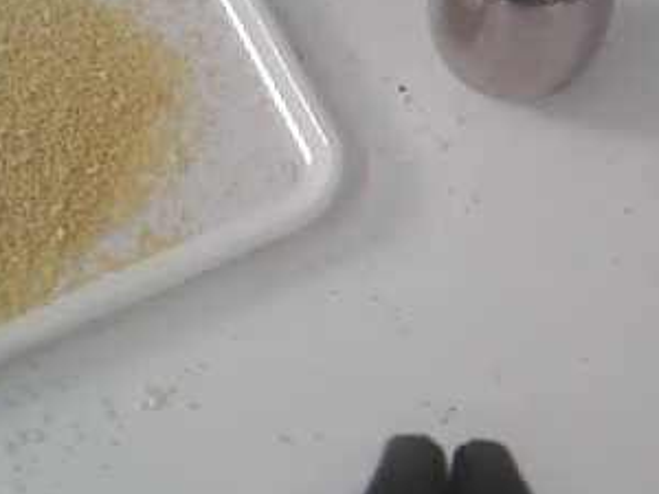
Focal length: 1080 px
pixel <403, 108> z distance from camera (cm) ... 46
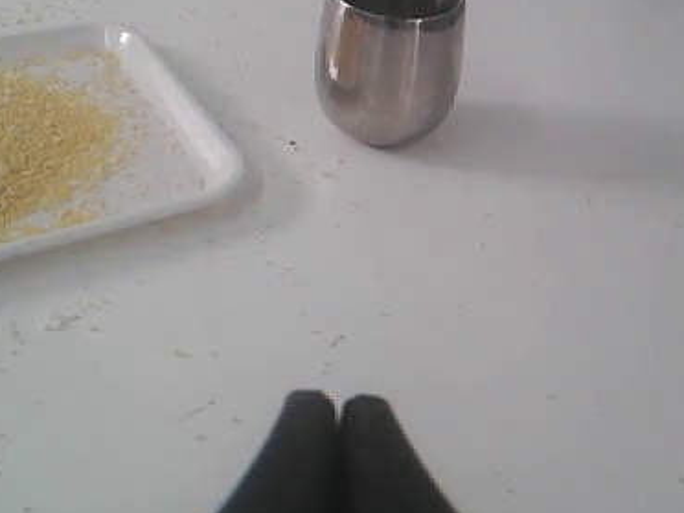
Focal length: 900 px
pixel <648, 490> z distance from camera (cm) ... 31
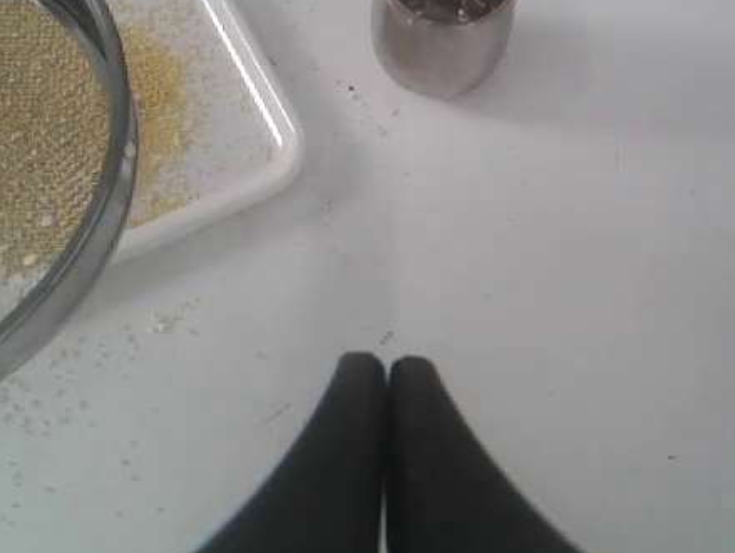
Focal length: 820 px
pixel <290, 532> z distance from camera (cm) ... 8
